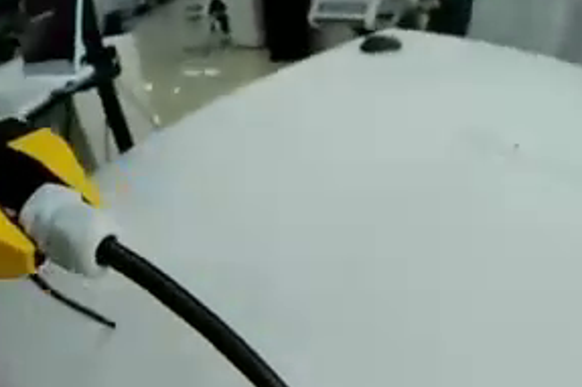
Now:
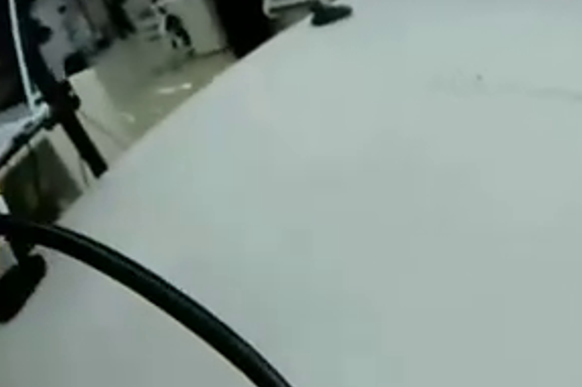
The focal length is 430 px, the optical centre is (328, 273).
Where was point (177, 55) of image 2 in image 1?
[212, 40]
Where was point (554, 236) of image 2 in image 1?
[556, 316]
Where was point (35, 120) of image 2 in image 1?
[76, 80]
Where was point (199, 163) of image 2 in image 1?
[230, 165]
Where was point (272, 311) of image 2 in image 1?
[286, 332]
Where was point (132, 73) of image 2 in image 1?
[165, 47]
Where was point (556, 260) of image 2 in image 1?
[554, 339]
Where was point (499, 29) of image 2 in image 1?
[539, 98]
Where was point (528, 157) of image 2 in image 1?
[545, 235]
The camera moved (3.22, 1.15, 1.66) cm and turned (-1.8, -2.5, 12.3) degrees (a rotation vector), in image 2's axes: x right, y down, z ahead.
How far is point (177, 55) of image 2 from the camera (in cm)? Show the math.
Same point in image 1: (212, 40)
Lens distortion: too large to triangulate
Depth ≈ 390.0 cm
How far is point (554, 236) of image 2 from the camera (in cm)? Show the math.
Same point in image 1: (556, 316)
Lens distortion: too large to triangulate
Depth ≈ 28.7 cm
